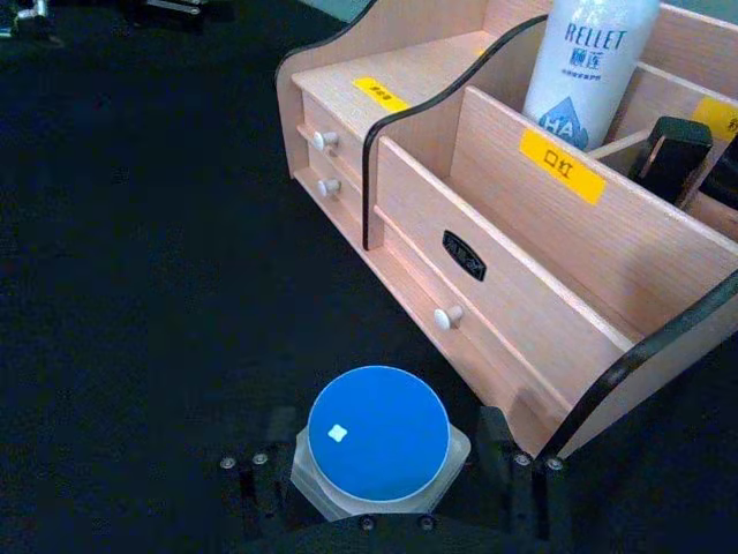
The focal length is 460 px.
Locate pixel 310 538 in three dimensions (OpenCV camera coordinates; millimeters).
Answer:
(-12, 58, 101)

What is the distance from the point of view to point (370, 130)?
0.789 feet

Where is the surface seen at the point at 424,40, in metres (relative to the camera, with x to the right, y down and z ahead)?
(0.045, -0.182, 0.348)

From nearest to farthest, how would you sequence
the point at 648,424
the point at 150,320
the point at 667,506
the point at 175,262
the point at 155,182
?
the point at 667,506 < the point at 648,424 < the point at 150,320 < the point at 175,262 < the point at 155,182

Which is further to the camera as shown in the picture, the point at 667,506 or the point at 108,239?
the point at 108,239

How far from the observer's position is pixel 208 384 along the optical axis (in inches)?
9.63

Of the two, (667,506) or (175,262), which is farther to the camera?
(175,262)

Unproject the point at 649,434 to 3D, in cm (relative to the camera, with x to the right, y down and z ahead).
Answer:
(14.2, 7.9, 22.6)

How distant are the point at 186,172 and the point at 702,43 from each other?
35.6 centimetres

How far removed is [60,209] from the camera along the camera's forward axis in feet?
1.112

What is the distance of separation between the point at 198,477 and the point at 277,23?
23.25 inches

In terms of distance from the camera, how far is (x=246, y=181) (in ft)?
1.203

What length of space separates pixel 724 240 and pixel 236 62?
510mm

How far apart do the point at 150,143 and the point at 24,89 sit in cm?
18.8

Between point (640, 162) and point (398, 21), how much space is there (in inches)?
8.19

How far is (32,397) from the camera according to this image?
0.238 m

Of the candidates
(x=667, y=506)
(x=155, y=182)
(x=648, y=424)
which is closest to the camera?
(x=667, y=506)

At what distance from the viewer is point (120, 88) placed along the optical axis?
0.471 meters

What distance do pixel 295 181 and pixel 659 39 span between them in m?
0.257

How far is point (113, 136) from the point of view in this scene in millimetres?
407

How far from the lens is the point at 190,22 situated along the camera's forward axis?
32.2 cm

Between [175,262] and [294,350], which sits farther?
[175,262]

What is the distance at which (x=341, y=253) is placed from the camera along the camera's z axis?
313mm
